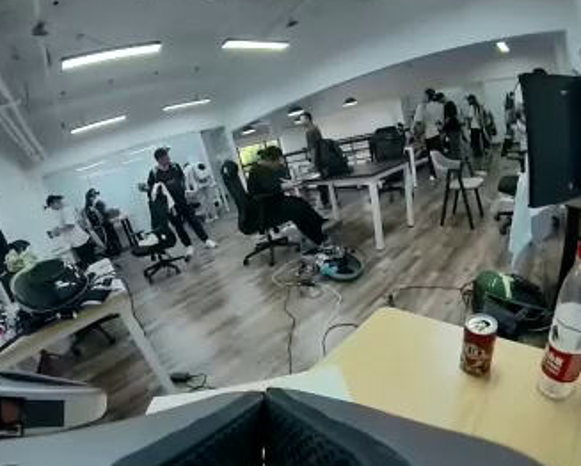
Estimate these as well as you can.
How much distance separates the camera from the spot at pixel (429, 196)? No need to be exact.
around 3.9 m

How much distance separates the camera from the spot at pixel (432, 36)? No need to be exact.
around 3.4 m

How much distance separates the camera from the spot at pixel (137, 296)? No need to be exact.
around 2.9 m

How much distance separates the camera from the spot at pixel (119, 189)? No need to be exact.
around 5.2 m

